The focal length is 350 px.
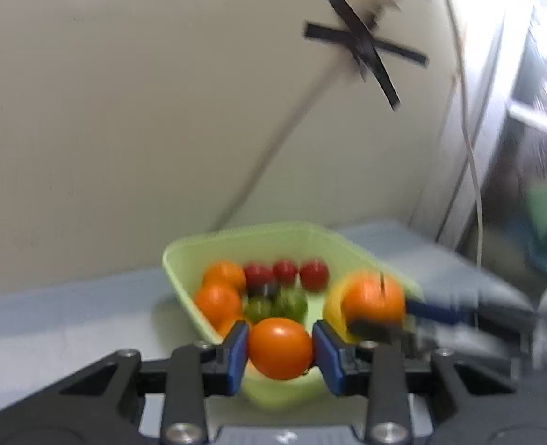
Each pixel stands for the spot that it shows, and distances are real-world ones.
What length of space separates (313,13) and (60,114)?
0.259 meters

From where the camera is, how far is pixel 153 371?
88 mm

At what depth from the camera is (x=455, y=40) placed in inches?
10.99

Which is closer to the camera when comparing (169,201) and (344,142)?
(169,201)

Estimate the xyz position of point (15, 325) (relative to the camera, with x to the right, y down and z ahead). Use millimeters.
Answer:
(-216, 80, 221)

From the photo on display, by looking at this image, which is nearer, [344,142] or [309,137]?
[309,137]

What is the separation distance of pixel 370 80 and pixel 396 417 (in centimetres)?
41.3

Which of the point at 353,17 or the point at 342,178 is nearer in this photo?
the point at 353,17

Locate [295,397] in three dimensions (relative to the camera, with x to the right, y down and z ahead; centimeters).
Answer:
(1.4, 11.2, 20.3)

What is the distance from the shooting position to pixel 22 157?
22.5 cm

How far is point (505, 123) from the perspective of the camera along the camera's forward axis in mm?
483

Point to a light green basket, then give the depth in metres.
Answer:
[184, 254], 0.287 metres

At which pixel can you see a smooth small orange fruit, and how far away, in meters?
(280, 347), 0.122 meters

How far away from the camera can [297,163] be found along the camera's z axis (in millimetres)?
398

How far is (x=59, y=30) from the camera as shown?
0.198m

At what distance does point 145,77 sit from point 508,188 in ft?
1.866

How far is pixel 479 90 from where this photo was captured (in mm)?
476

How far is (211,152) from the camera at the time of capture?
0.330m

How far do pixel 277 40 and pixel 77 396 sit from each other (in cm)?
33.1
